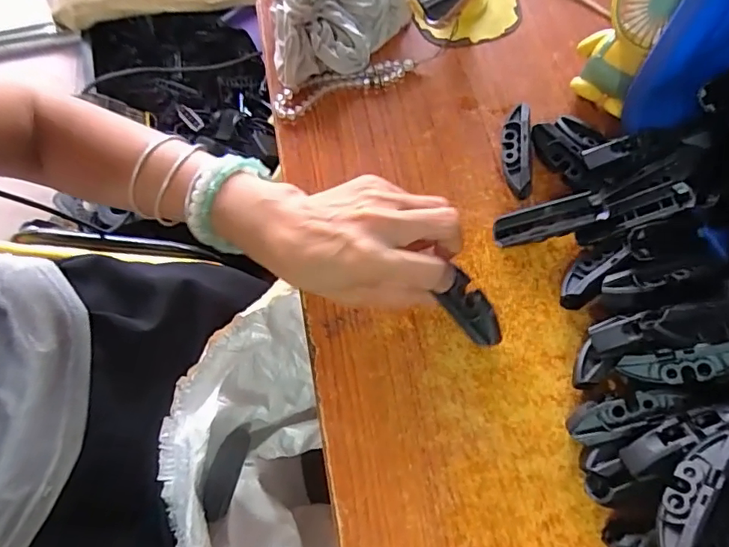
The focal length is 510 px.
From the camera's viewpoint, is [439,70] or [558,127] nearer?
[558,127]

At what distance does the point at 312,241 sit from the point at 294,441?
24.5 cm

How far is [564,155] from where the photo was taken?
0.352 metres

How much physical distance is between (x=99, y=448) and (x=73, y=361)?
0.068m

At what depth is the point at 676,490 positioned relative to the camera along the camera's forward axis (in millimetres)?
248

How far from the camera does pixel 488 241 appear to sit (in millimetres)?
349

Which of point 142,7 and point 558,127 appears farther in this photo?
point 142,7

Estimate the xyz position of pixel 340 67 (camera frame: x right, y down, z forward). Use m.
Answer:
(-0.018, -0.158, 0.389)

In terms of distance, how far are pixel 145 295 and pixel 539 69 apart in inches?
14.65

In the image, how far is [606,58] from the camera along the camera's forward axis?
0.353 m

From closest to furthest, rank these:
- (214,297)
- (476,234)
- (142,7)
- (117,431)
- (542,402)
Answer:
1. (542,402)
2. (476,234)
3. (117,431)
4. (214,297)
5. (142,7)

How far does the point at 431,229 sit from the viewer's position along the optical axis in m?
0.284

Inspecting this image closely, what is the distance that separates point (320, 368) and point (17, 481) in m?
0.195

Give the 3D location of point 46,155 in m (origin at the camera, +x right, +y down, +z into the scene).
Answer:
(-0.212, -0.079, 0.350)

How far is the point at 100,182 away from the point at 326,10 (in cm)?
20.4

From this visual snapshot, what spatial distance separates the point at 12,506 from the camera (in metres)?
0.324

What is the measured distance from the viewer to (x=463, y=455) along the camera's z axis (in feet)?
1.000

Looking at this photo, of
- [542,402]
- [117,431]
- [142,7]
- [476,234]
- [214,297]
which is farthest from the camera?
[142,7]

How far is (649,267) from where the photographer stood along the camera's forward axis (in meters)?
0.306

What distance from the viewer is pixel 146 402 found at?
16.30 inches

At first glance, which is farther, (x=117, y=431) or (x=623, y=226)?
(x=117, y=431)

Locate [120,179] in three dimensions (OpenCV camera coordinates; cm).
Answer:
(-16.3, -6.4, 35.0)
